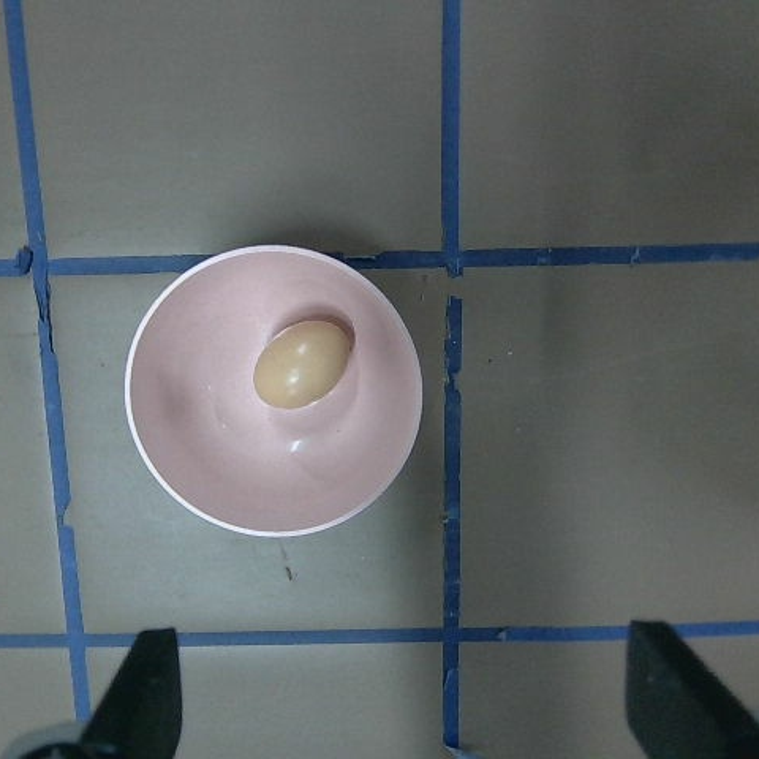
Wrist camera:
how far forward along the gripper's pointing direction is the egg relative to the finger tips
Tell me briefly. Around 9.7 inches forward.
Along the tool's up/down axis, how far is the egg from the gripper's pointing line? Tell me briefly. A correction of 1.7 inches up.
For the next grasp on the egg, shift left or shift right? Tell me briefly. My answer: left.
